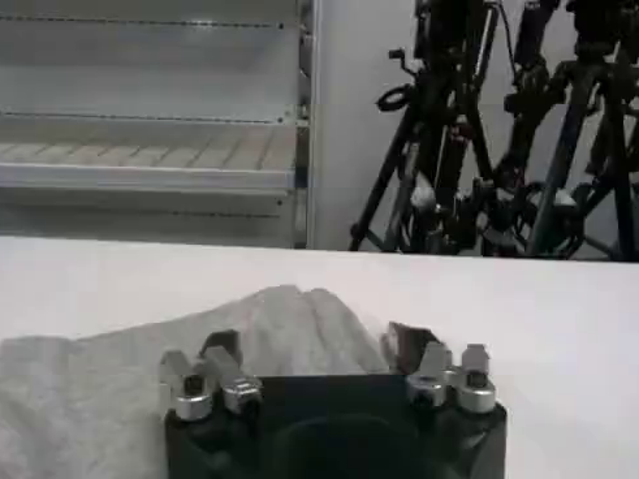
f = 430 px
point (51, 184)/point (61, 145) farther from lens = point (61, 145)
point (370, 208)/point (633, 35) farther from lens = point (370, 208)
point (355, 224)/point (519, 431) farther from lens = point (355, 224)
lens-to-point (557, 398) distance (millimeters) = 196
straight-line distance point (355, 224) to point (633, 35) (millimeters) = 650
